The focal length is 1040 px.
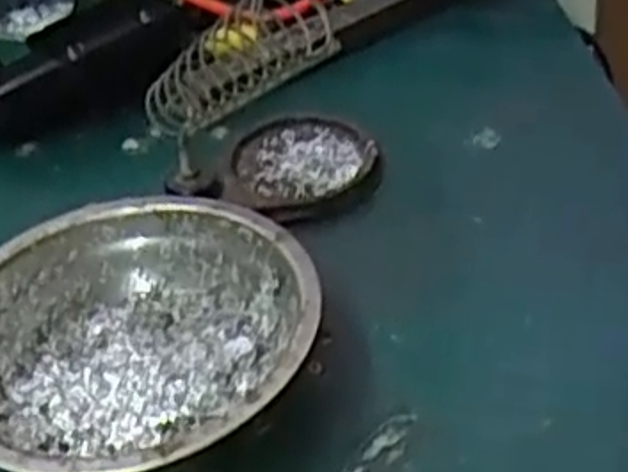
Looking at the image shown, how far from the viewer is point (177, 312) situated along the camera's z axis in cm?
37.9

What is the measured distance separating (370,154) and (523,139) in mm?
68

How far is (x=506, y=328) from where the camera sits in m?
0.38

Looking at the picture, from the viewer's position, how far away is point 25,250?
37.6 cm

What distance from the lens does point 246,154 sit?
0.46m

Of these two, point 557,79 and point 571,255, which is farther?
point 557,79

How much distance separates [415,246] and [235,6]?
0.595 ft

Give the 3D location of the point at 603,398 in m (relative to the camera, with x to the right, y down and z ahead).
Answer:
(0.099, 0.055, 0.351)

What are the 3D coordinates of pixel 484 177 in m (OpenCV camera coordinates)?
(0.072, -0.025, 0.440)

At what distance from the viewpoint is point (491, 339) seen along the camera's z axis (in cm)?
37.4

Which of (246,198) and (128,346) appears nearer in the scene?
(128,346)

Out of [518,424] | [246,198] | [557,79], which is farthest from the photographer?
[557,79]

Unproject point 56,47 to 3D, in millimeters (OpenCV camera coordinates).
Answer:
(-125, -91, 514)

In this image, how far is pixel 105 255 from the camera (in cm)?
38.9

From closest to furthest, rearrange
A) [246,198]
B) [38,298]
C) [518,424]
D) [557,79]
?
[518,424], [38,298], [246,198], [557,79]

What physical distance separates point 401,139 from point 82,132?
5.83 inches

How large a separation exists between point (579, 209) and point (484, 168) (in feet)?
0.15

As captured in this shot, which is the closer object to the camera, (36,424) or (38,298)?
(36,424)

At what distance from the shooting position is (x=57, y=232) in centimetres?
38.0

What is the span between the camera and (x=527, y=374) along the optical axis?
36.0 centimetres

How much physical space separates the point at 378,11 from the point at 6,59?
0.18m

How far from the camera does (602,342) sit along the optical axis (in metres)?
0.37

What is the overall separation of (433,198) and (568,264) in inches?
2.53
